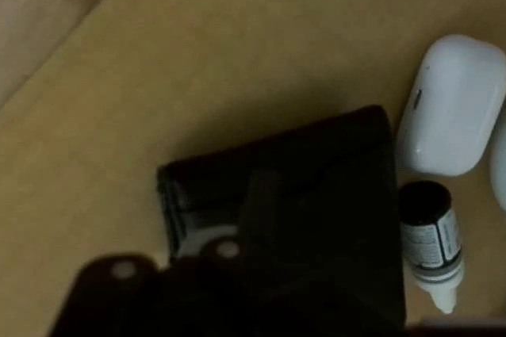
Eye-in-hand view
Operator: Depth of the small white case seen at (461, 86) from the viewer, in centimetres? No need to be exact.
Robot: Approximately 25 centimetres.
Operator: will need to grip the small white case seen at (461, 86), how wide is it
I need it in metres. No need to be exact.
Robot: Approximately 0.04 metres.
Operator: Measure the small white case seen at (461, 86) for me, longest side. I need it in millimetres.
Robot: Approximately 62 millimetres.
